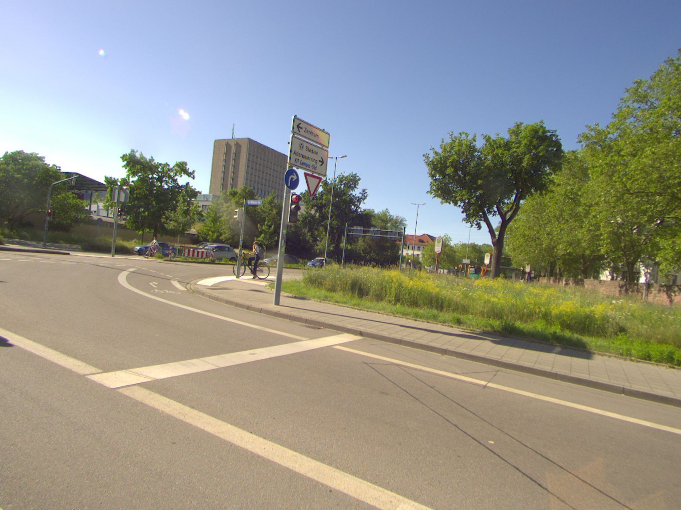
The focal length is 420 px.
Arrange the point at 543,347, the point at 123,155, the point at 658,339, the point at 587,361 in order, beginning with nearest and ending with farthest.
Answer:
the point at 587,361 < the point at 543,347 < the point at 658,339 < the point at 123,155

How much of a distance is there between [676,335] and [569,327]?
2296 millimetres

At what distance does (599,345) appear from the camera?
33.9ft

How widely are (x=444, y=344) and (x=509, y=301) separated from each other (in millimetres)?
4865

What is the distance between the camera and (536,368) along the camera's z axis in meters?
7.91

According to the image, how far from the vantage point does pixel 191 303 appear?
11.3 metres

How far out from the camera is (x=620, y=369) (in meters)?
8.63

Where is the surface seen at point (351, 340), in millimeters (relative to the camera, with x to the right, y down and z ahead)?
(226, 1750, 8866)

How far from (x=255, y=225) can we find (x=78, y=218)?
2663cm

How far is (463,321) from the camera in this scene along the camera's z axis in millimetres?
11940

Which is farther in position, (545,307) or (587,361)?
(545,307)

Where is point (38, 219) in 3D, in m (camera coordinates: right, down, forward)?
(-36.95, -4.25, 50.14)

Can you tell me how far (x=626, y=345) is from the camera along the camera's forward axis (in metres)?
10.3

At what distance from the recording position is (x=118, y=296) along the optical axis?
10.7m

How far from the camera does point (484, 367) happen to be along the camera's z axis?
7976mm

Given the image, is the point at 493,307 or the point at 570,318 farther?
the point at 493,307

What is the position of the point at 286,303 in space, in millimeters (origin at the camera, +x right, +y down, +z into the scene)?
(-1676, 1423, 12770)

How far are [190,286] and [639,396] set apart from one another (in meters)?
13.3

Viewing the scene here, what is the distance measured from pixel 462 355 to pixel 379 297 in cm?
621

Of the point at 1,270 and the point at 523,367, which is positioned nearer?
the point at 523,367

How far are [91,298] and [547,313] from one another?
1217 centimetres

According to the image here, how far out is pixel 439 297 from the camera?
45.0 ft

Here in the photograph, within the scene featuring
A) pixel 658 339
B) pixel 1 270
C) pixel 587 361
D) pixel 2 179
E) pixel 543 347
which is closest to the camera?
pixel 587 361
